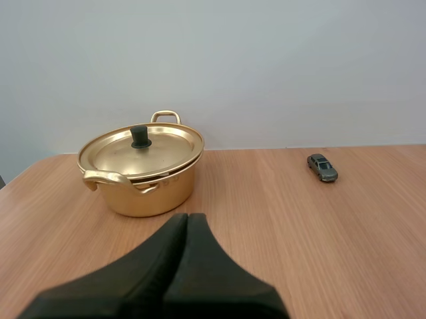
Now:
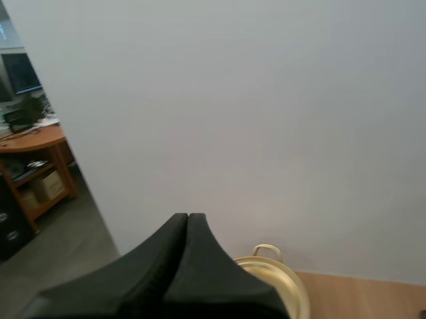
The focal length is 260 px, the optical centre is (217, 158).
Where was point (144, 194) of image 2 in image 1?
[12, 62]
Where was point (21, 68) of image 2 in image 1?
out of view
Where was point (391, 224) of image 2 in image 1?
[283, 79]
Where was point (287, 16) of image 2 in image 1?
out of view
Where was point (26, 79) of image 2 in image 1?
out of view
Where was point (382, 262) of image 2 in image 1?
[278, 127]
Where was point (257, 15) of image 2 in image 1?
out of view
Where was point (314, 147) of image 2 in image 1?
out of view
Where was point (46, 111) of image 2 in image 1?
out of view
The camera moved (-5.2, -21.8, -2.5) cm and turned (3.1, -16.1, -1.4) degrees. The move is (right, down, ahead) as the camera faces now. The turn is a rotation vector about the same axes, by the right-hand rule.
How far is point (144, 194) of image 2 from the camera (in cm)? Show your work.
Match in image 1: (12, 62)
Lens distortion: small
Corrected for the turn = (12, 62) rotated by (-3.1, 16.1, 1.4) degrees = (115, 87)
Shift in y = 87 - 194 = -107 px
Pixels from centre = 87 - 158 = -71 px
Depth = (focal length * move down - pixels from centre * move ahead) / shift = (260 * (-21.8) - (-71) * (-2.5)) / (-107) = (-5668 - 177.5) / (-107) = -5845.5 / (-107) = 54.6 cm
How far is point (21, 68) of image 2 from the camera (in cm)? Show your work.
Match in image 1: out of view, so can't triangulate
Estimated depth ~ 273.0 cm
